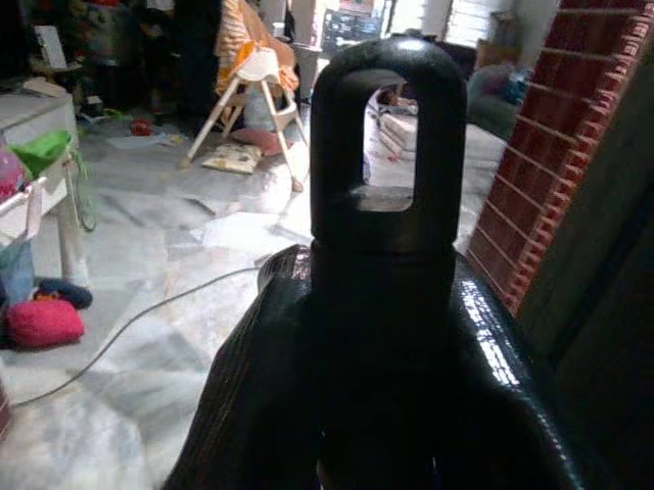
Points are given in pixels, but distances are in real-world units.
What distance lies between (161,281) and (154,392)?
437 millimetres

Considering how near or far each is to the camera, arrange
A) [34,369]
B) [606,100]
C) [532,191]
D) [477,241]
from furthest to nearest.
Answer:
1. [34,369]
2. [477,241]
3. [532,191]
4. [606,100]

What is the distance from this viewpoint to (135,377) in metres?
0.998

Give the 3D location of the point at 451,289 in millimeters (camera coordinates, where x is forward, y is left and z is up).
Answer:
(66, -20, -8)

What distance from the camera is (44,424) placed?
2.847ft

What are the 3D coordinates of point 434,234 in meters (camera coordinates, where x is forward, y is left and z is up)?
(0.061, -0.016, 0.001)

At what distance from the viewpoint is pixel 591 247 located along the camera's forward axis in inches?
22.65

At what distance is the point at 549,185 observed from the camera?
1.842ft

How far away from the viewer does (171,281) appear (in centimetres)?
133.3

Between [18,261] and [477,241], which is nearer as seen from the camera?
[477,241]

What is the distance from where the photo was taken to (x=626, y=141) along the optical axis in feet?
1.623

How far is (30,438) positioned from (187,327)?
41.6cm

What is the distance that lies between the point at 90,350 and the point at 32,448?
0.255 m

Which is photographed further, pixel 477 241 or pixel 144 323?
pixel 144 323

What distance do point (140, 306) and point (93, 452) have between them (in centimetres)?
44.8

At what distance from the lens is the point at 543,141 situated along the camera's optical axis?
1.896ft

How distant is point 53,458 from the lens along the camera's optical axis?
0.816 m

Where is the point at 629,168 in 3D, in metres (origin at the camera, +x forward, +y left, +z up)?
(0.511, -0.373, 0.087)

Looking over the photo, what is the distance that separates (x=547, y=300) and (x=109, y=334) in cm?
103.3

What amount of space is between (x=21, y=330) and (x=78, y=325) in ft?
0.373

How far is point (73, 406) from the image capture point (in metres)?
0.909

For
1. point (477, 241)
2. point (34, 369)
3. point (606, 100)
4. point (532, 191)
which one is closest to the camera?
point (606, 100)
